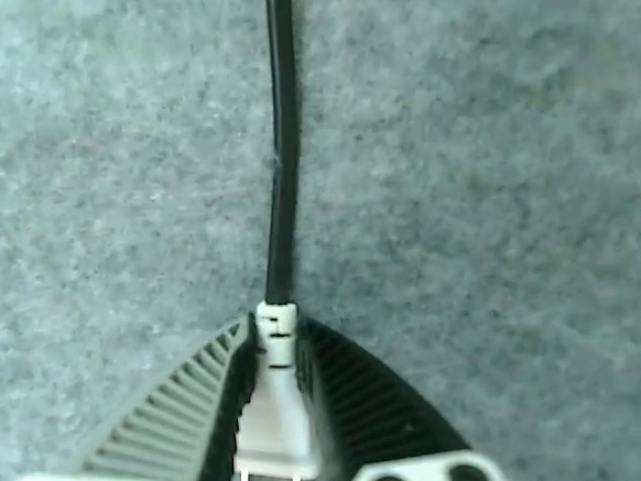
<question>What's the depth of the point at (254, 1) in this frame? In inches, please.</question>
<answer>It's about 4.0 in away.</answer>
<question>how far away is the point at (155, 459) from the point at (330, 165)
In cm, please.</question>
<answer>About 6.4 cm.</answer>
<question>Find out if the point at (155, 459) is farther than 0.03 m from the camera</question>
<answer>Yes</answer>
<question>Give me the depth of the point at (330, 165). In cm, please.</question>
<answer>10.6 cm from the camera.</answer>
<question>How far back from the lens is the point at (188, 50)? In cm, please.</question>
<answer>Maybe 10.3 cm.</answer>
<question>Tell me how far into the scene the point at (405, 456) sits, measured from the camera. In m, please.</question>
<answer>It's about 0.081 m away.</answer>
